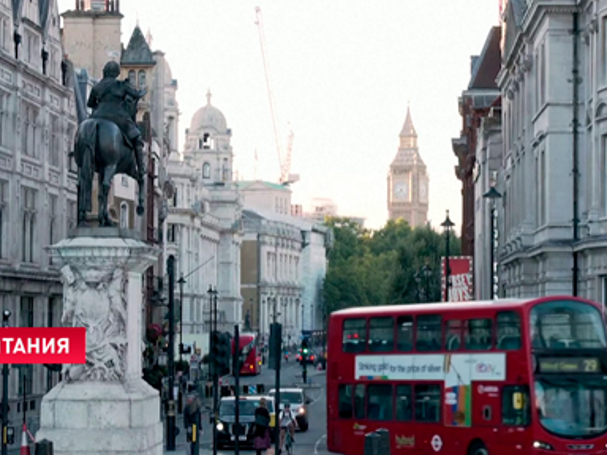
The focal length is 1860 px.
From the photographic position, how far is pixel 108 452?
26934mm

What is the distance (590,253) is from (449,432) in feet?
48.1

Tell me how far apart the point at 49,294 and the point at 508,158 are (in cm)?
2032

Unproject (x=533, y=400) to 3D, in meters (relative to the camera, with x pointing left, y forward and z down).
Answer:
(-4.70, 37.86, 3.54)

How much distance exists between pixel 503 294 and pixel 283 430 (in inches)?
1060

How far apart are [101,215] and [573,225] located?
31.0 metres

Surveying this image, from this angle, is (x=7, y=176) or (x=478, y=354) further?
(x=7, y=176)

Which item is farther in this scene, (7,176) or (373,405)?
(7,176)

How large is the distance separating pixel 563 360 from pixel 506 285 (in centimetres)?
3793

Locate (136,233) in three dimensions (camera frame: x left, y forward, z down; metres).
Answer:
(2.58, 28.91, 0.09)

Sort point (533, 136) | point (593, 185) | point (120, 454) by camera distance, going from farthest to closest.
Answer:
point (533, 136) → point (593, 185) → point (120, 454)

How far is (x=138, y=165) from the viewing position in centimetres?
2966

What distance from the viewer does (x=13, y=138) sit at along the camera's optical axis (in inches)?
2887

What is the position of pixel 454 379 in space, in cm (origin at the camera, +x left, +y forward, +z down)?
(-325, 4002, 329)

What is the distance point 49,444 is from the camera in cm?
2530

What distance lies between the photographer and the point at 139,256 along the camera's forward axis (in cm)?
2800

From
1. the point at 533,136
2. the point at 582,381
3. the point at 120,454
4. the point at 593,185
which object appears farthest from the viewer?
the point at 533,136

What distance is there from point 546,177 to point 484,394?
20863mm

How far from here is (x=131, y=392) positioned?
2741cm

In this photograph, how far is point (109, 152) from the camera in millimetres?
28899

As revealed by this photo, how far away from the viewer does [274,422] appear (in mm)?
49395

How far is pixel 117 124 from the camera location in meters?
29.2

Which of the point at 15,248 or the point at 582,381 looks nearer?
the point at 582,381
